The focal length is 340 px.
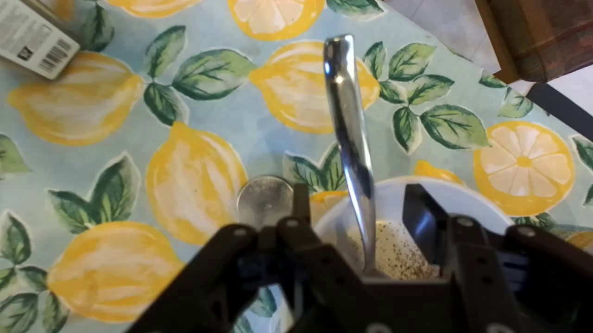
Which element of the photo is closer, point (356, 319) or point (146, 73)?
point (356, 319)

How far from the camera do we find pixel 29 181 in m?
0.228

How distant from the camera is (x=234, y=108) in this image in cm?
24.2

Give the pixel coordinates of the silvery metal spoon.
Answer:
[347,115]

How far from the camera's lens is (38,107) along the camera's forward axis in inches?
9.04

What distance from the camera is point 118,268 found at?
0.230 m

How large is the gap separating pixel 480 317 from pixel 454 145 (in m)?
0.203

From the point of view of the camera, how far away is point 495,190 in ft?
0.836

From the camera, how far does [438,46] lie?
0.258m

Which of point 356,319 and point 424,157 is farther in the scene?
point 424,157

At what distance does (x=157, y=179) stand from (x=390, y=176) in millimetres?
166

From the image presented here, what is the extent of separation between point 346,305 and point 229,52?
211 mm

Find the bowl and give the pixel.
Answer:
[444, 198]

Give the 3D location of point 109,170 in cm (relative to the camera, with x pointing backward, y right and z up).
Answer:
(-23.2, -12.9, -0.2)

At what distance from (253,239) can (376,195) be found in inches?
3.56

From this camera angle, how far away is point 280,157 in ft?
0.798

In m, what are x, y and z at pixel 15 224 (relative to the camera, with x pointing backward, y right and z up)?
(-0.226, -0.188, -0.038)

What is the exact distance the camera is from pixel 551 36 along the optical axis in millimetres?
588
